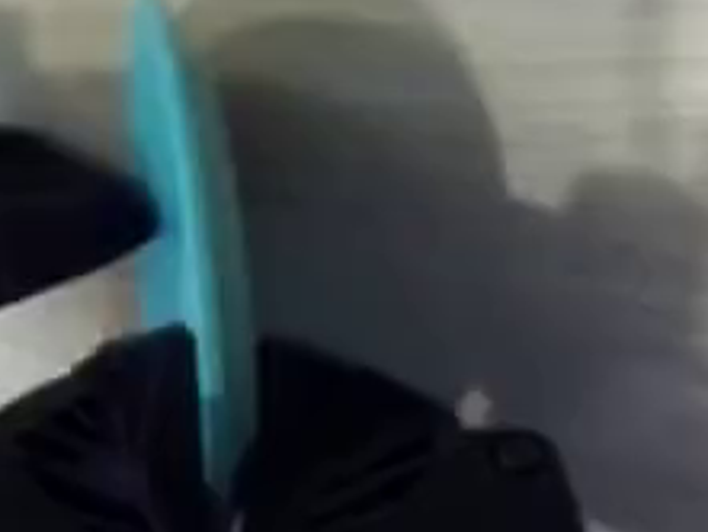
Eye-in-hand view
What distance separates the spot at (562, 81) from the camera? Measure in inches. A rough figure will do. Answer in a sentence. The depth of the spot at (562, 81) is 8 inches.
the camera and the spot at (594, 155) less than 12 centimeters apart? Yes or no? No.
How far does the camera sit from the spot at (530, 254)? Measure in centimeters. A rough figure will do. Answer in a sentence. In camera coordinates, the spot at (530, 254) has a depth of 22 centimeters.
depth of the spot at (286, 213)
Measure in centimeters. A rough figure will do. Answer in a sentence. The spot at (286, 213) appears at a camera distance of 24 centimeters.
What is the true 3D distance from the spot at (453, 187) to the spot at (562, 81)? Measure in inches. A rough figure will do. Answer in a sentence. A straight line from the spot at (453, 187) to the spot at (562, 81) would be 1 inch long.
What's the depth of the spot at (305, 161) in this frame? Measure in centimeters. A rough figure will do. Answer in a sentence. The range from the camera to the spot at (305, 161) is 24 centimeters.
